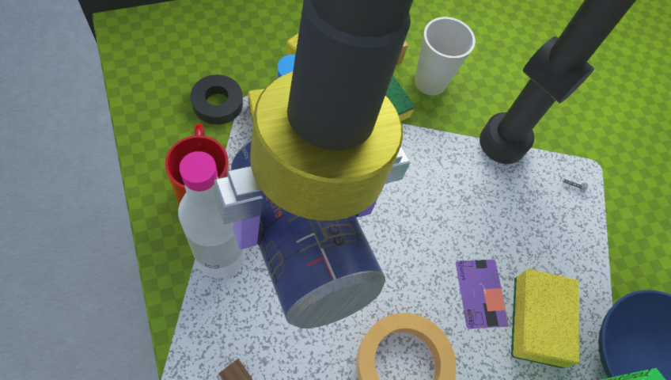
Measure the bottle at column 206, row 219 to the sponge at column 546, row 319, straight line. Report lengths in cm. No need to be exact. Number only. 41
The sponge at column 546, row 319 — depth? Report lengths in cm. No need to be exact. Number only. 63
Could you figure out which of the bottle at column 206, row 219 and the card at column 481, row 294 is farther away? card
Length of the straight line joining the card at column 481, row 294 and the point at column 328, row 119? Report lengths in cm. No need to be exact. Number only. 50
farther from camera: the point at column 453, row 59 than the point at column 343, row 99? Yes
